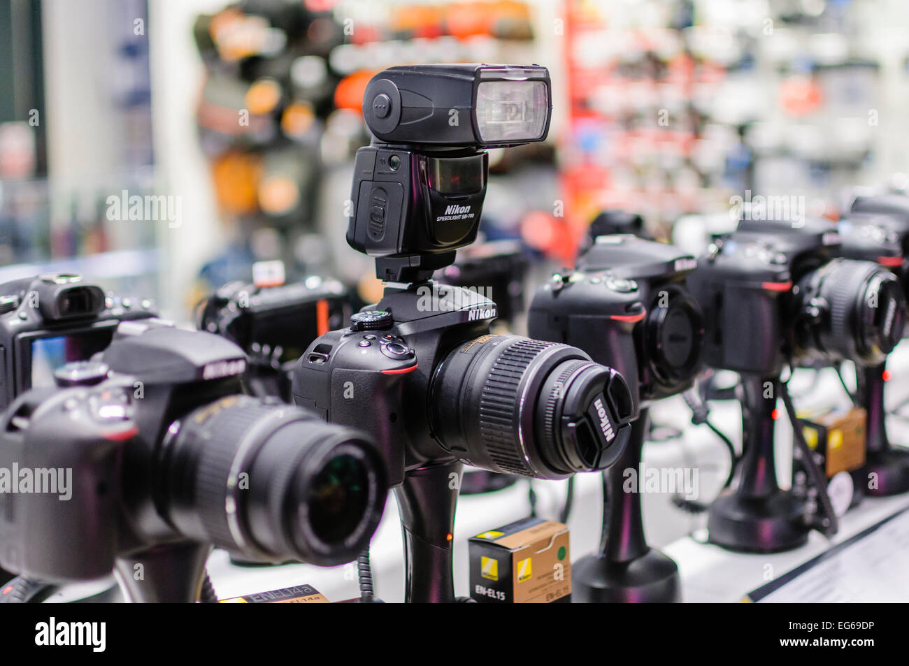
<question>Pick the nearer of the lens zoom ring at [222, 468] and the camera display stand at [624, 544].</question>
<answer>The lens zoom ring</answer>
<question>Please compute the straight-line distance between the zoom lens at [271, 483] and the surface at [645, 362]. In meters, please.</question>
<answer>0.373 m</answer>
<question>The surface at [306, 463] — depth in meters?</question>
<answer>0.697 m</answer>
<question>Compared with the camera grip at [72, 500], is the black cable at [811, 463] farther from the camera?</question>
<answer>Yes</answer>
